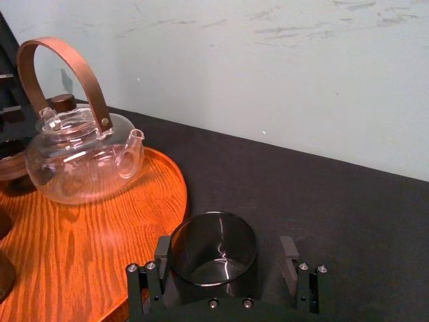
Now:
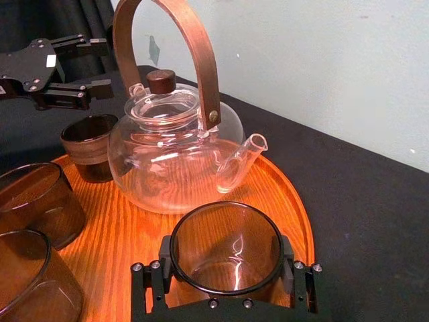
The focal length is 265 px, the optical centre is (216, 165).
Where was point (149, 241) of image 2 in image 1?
[69, 224]
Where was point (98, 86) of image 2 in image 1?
[9, 112]
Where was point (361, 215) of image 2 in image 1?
[226, 178]
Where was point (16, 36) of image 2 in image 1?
out of view
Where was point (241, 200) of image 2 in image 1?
[143, 184]
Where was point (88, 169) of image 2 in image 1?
[10, 186]
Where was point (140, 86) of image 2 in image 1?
[48, 109]
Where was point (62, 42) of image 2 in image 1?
out of view
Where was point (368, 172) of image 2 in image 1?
[235, 151]
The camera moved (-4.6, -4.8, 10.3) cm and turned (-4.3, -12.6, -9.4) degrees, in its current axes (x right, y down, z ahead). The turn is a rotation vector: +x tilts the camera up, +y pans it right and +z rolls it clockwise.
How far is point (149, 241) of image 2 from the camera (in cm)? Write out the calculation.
Same point in image 1: (69, 224)
Lens distortion: small
Without the rotation = (69, 224) rotated by (4.3, 12.6, 9.4) degrees = (134, 181)
Disparity in y = 181 - 241 = -60 px
Pixels from centre = 181 - 165 = 16 px
Depth = (focal length * move down - pixels from centre * move ahead) / disparity = (265 * (-4.8) - 16 * 10.3) / (-60) = (-1272 - 164.8) / (-60) = -1436.8 / (-60) = 23.9 cm
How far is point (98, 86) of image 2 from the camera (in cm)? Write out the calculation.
Same point in image 1: (9, 112)
Lens distortion: small
Without the rotation = (9, 112) rotated by (4.3, 12.6, 9.4) degrees = (98, 74)
Disparity in y = 74 - 86 = -12 px
Pixels from centre = 74 - 165 = -91 px
Depth = (focal length * move down - pixels from centre * move ahead) / disparity = (265 * (-4.8) - (-91) * 10.3) / (-12) = (-1272 - (-937.3)) / (-12) = -334.7 / (-12) = 27.9 cm
